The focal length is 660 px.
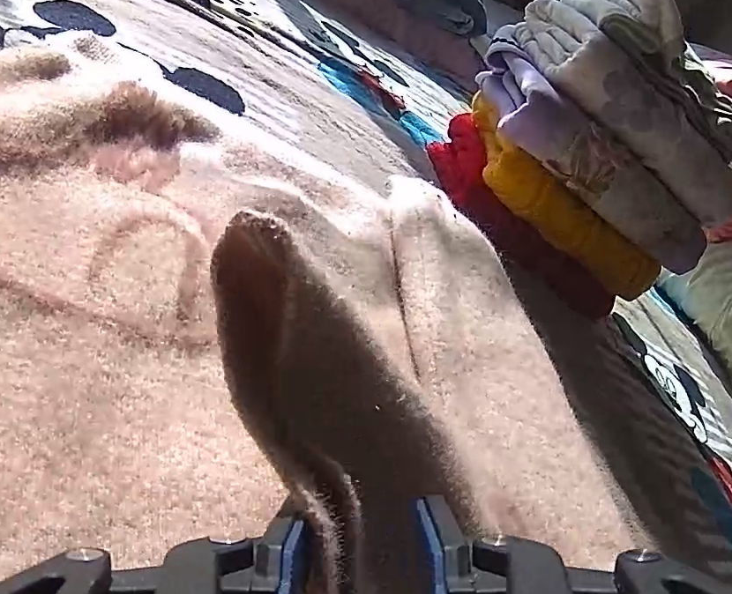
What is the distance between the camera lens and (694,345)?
2.810 ft

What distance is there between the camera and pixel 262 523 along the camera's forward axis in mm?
170

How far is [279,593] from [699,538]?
0.41m

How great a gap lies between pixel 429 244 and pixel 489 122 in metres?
0.25

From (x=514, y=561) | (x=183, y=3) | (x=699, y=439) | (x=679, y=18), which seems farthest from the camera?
(x=699, y=439)

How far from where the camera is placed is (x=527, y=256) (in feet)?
1.80

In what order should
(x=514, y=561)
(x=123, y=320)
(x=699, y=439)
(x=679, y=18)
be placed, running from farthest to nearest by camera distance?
1. (x=699, y=439)
2. (x=679, y=18)
3. (x=123, y=320)
4. (x=514, y=561)

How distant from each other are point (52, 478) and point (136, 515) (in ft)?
0.07

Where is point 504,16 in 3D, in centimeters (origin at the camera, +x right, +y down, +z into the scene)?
(34.1, -70.6, 151.5)

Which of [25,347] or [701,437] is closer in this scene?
[25,347]

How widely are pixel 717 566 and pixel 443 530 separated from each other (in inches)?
14.72

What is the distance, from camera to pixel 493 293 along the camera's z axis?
0.38m

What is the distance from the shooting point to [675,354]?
0.73 metres

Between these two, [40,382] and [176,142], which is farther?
[176,142]

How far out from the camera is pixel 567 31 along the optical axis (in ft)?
1.65

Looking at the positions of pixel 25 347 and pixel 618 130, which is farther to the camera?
pixel 618 130

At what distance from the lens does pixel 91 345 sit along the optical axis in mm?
176

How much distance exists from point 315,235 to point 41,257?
0.15m

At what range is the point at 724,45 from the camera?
170.9 cm

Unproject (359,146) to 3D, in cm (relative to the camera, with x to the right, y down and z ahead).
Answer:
(-0.5, -11.8, 50.6)

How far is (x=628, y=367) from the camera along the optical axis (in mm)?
572

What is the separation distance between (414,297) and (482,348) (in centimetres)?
4.3

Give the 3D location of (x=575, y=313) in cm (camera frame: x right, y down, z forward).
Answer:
(18.9, 1.3, 57.6)
